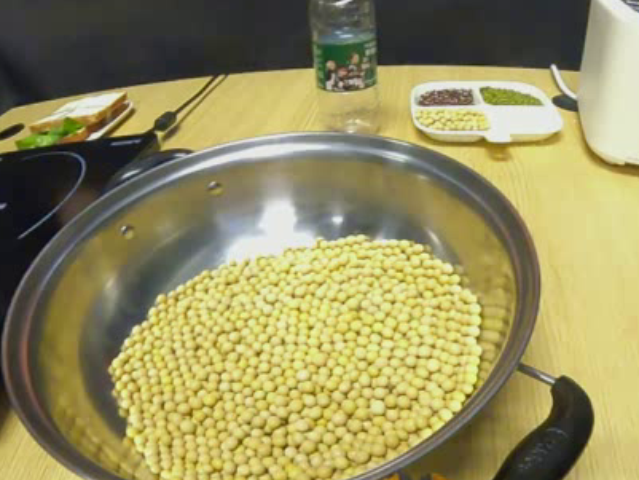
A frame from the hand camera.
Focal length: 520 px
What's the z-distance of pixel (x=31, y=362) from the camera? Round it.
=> 23 centimeters
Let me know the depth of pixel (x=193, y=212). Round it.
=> 34 centimeters
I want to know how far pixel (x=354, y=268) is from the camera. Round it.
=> 31 centimeters
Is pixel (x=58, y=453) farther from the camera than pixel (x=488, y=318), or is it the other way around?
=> Pixel (x=488, y=318)
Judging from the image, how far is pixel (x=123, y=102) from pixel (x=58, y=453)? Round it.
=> 60 centimeters
